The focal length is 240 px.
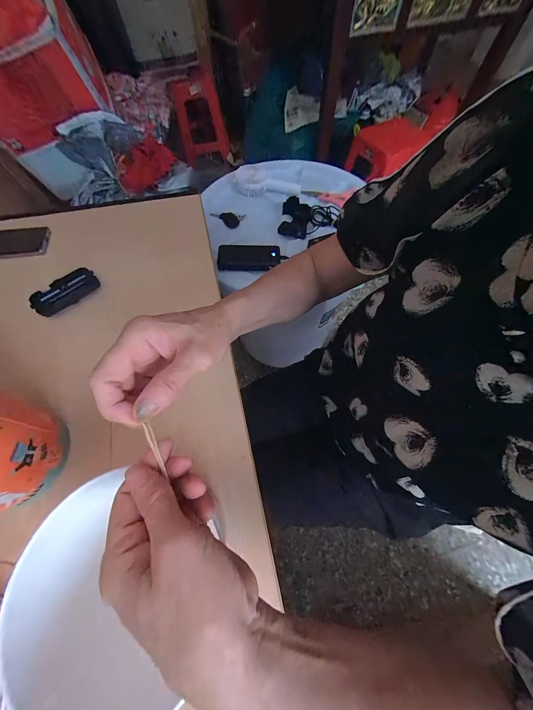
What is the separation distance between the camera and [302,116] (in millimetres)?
1565

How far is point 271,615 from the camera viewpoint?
0.148 m

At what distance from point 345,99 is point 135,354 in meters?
2.078

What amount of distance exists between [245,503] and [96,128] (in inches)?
47.71

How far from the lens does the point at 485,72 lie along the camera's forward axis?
1323mm

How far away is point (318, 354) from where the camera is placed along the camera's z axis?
1.488ft

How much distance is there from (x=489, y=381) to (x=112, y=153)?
123.0cm

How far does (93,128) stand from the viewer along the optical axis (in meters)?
0.818

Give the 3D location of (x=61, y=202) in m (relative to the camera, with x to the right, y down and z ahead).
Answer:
(-0.843, -0.628, 0.998)

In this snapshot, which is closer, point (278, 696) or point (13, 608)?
point (278, 696)

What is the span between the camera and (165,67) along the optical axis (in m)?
1.501

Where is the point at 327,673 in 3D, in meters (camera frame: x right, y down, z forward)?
(0.035, 0.182, 0.139)

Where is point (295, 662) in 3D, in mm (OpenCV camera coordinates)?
(16, 170, 134)

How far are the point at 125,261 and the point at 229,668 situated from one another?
80.4cm

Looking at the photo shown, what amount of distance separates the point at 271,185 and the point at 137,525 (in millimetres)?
871

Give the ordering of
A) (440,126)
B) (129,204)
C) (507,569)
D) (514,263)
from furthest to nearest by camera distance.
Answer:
(440,126), (129,204), (507,569), (514,263)

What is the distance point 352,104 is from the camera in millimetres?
1511

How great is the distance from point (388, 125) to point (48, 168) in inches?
70.02

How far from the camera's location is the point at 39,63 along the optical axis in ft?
2.110

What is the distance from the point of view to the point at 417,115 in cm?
157.2

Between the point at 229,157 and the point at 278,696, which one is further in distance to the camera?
the point at 229,157

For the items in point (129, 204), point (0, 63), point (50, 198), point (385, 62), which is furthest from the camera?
point (385, 62)

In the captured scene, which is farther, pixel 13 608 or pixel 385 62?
pixel 385 62
